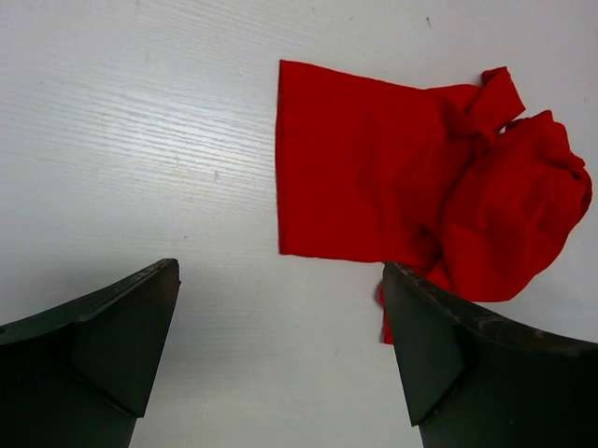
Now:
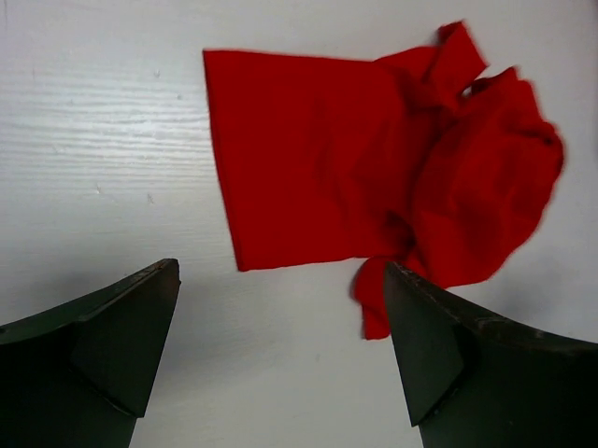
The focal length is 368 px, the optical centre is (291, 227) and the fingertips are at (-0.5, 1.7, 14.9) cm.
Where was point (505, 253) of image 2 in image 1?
[529, 275]
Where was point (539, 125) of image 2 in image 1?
[569, 158]
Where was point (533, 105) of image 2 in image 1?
[564, 140]
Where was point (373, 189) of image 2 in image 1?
[408, 202]
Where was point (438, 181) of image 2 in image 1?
[470, 198]
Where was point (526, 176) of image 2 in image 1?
[552, 203]
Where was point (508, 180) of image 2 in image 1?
[535, 204]
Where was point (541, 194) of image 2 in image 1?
[567, 219]
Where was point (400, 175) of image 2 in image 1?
[435, 192]
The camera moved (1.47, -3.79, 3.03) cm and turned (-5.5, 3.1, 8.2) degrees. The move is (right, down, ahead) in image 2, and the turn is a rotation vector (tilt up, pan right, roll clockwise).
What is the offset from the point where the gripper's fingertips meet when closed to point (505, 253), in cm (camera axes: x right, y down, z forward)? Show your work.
In image 1: (529, 275)
Lens distortion: small
With the camera's turn undone = (529, 275) rotated by (5.5, -3.1, -8.2) degrees = (503, 207)
Disparity in y = 207 − 253 = -46 px
Pixels from centre = 207 − 227 = -20 px
Depth = (focal length × move down − pixels from centre × move ahead) / disparity = (368 × (-3.79) − (-20) × 3.03) / (-46) = (-1394.72 − (-60.6)) / (-46) = -1334.12 / (-46) = 29.0 cm
Right of the camera ≈ 17.1 cm
Down from the camera ≈ 2.1 cm
From the fingertips = (right, down, depth) − fingertips = (17.1, 2.1, 29.0) − (-0.5, 1.7, 14.9) = (17.6, 0.4, 14.1) cm
Between the fingers? no
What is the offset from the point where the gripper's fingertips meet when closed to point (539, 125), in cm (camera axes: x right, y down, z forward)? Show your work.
In image 1: (569, 158)
Lens distortion: small
With the camera's turn undone = (569, 158) rotated by (5.5, -3.1, -8.2) degrees = (531, 87)
Disparity in y = 87 − 125 = -38 px
Pixels from centre = 87 − 227 = -140 px
Depth = (focal length × move down − pixels from centre × move ahead) / disparity = (368 × (-3.79) − (-140) × 3.03) / (-38) = (-1394.72 − (-424.2)) / (-38) = -970.52 / (-38) = 25.5 cm
Right of the camera ≈ 17.4 cm
Down from the camera ≈ -7.2 cm
From the fingertips = (right, down, depth) − fingertips = (17.4, -7.2, 25.5) − (-0.5, 1.7, 14.9) = (17.9, -8.9, 10.6) cm
Between the fingers? no
